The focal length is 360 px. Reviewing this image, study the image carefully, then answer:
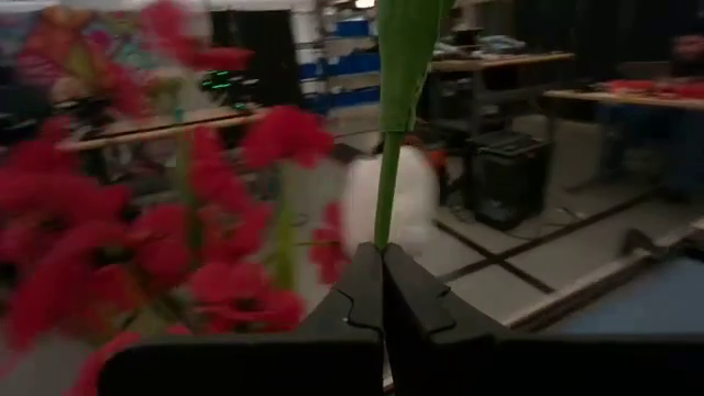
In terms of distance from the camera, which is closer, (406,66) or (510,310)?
(406,66)

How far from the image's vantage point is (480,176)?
253.5cm

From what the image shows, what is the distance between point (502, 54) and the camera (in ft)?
12.323

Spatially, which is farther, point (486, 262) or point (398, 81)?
point (486, 262)

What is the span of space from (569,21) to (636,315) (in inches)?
170.55

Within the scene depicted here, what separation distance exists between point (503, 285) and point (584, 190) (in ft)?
5.276

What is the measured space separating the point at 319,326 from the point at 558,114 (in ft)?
15.386

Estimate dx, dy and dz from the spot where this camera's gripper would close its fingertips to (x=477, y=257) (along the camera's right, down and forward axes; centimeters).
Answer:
(74.5, 32.7, 206.0)

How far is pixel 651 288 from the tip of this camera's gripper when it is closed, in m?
0.618

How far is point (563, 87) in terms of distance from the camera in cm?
305.4

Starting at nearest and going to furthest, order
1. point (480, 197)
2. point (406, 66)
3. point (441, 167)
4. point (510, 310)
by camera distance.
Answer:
point (406, 66)
point (510, 310)
point (480, 197)
point (441, 167)

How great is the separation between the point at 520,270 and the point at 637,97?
152.0 centimetres

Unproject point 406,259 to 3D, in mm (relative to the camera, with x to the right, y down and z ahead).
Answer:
(14, 15, 92)

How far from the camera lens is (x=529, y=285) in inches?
74.45

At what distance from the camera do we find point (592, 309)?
1.646 ft

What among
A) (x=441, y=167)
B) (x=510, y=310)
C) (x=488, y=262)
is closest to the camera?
(x=510, y=310)

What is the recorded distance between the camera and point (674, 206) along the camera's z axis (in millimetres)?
2575

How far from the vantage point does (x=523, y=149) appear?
7.780ft

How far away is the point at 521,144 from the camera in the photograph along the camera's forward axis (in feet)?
8.039

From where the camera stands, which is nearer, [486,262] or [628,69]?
[486,262]

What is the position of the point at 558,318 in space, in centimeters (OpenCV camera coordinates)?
(28.2, 16.2, 48.8)

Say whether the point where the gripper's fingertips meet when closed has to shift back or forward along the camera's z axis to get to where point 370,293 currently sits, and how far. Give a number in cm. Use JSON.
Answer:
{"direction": "back", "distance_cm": 3.6}

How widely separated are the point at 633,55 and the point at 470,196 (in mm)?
2377

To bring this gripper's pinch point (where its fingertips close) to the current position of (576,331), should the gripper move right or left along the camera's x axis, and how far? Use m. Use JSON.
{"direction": "right", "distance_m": 0.284}

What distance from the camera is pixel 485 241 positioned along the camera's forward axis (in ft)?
7.671

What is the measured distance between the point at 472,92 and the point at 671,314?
334.7 cm

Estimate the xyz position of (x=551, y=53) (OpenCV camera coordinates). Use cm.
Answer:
(208.8, -156.4, 373.2)
